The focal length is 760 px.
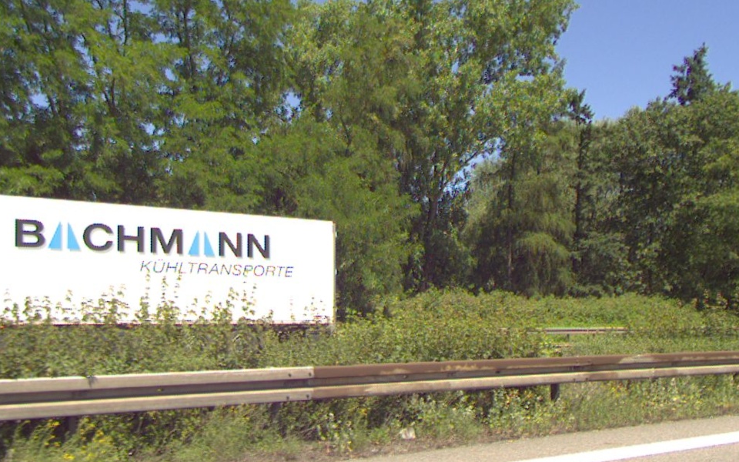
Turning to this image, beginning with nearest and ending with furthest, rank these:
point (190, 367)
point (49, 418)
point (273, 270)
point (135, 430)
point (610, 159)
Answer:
point (49, 418) → point (135, 430) → point (190, 367) → point (273, 270) → point (610, 159)

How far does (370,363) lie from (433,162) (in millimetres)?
49998

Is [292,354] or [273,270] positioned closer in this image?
[292,354]

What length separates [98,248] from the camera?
18.0m

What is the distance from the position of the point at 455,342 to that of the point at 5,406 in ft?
17.4

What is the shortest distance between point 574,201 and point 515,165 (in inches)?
205

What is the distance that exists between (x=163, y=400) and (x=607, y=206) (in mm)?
58651

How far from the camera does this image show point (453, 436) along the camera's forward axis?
295 inches

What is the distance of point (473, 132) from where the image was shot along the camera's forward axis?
56.6 meters

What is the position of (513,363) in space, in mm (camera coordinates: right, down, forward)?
(1609, 1446, 8791)

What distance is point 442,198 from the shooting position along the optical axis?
2361 inches

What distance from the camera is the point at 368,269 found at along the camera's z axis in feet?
75.7

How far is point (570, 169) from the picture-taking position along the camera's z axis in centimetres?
6330

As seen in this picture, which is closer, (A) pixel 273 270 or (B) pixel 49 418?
(B) pixel 49 418

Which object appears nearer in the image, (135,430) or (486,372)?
(135,430)

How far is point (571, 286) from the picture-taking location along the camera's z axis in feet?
196

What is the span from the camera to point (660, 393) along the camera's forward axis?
9.99m

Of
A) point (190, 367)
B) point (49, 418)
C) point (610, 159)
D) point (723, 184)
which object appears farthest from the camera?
point (610, 159)

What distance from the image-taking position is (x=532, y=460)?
669 centimetres

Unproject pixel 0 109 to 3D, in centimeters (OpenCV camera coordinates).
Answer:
(-1389, -444, 2737)

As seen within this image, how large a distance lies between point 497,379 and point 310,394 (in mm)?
2479

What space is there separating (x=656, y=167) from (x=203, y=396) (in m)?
61.1

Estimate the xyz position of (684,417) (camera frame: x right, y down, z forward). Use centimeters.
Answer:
(367, 213, 936)
